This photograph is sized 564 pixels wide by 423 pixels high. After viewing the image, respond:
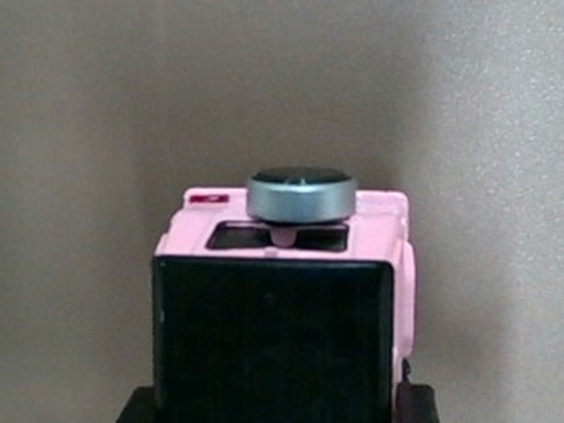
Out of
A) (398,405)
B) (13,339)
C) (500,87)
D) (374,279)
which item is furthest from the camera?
(13,339)

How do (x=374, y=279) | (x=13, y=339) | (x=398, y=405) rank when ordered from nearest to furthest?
(x=374, y=279), (x=398, y=405), (x=13, y=339)

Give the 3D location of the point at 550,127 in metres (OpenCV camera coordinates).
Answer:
(0.061, -0.019, 0.173)

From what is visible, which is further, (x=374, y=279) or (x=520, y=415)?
(x=520, y=415)

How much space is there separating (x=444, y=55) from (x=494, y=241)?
4.5cm

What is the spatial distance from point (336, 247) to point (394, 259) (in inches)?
0.40

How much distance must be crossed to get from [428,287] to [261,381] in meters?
0.06

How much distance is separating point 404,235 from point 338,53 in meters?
0.04

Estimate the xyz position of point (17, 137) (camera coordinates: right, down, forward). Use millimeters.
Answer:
(-62, -18, 187)

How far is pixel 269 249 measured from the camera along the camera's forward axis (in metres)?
0.14

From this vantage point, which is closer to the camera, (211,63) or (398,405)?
(398,405)

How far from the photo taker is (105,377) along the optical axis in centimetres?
19.6

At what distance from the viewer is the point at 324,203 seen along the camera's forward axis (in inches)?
5.51

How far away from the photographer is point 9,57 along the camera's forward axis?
0.18 metres

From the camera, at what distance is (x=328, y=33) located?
0.571 feet

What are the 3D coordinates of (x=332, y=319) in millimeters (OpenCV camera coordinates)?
(9, 18, 133)

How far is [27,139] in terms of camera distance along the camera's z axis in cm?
18.7

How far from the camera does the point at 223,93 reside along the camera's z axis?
7.07 inches

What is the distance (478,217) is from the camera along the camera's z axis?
0.586ft

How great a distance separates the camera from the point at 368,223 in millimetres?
145

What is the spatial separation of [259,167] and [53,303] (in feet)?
0.20

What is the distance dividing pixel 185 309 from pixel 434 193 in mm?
70

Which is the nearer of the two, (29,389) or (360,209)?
(360,209)
